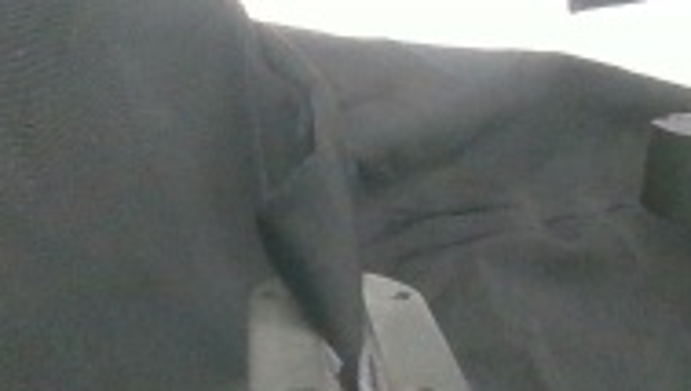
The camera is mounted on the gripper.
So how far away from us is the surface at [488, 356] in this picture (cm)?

Maybe 19.7 centimeters.

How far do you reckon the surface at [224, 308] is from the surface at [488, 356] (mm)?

It's about 69 millimeters.

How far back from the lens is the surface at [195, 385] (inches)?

The surface at [195, 385] sits about 6.3 inches away.

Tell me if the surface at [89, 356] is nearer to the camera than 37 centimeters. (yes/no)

yes

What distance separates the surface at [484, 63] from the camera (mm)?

253 millimeters from the camera.

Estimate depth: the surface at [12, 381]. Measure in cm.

Roughly 13.7 centimeters.

